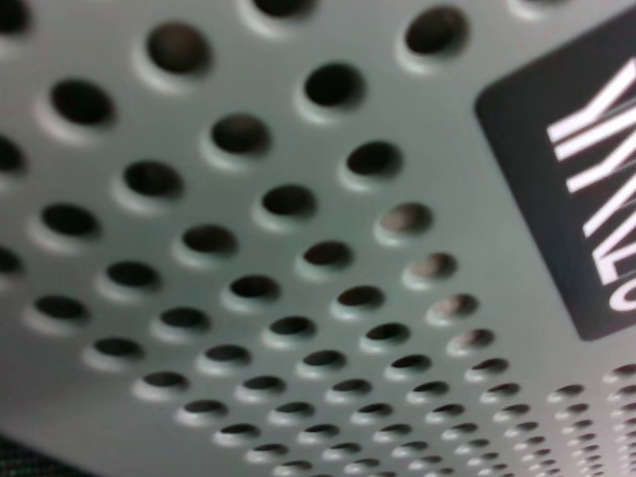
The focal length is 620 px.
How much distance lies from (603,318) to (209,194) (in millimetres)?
65

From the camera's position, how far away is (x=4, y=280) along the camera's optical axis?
69 mm

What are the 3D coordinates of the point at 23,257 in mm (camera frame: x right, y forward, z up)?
(-31, 66, -2)

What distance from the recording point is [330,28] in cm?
5.4

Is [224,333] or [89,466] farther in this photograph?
[89,466]

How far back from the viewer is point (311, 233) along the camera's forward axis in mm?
70

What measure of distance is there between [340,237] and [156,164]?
0.072ft

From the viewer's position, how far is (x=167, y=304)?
0.245ft

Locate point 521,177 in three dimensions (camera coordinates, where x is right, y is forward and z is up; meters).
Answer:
(0.023, 0.070, 0.007)

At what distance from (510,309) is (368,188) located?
34mm

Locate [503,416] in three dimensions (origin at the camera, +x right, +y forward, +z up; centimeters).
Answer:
(3.5, 11.9, -3.4)

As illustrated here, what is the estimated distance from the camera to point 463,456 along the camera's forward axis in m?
0.13

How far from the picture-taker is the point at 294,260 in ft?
0.24

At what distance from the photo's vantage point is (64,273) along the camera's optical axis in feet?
0.23

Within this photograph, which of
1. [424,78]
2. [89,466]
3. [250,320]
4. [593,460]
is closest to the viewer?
[424,78]

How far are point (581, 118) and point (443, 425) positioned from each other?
6.8 cm

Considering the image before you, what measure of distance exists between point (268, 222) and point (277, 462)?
6.1 cm

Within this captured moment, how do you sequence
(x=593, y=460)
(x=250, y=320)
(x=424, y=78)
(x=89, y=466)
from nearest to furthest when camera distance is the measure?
(x=424, y=78) < (x=250, y=320) < (x=89, y=466) < (x=593, y=460)

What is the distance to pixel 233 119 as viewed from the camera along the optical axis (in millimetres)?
62

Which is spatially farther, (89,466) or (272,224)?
(89,466)

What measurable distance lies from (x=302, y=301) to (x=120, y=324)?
0.02m

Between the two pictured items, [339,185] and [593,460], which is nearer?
[339,185]

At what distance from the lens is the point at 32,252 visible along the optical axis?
6.6 cm
